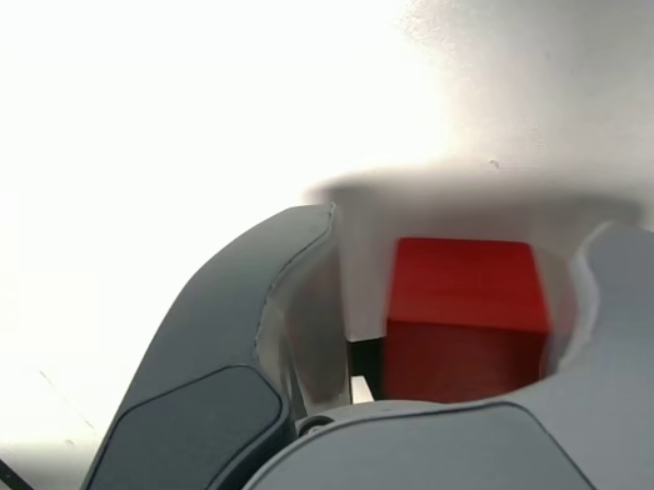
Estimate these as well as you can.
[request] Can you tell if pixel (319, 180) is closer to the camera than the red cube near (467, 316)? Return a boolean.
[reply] False
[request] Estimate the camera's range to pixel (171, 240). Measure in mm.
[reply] 175 millimeters
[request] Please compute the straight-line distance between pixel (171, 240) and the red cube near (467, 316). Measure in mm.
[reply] 109 millimeters
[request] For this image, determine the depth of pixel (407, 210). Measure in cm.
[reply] 14.8 centimeters
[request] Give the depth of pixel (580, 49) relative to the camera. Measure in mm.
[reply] 116 millimeters
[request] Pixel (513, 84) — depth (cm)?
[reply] 12.3 centimeters
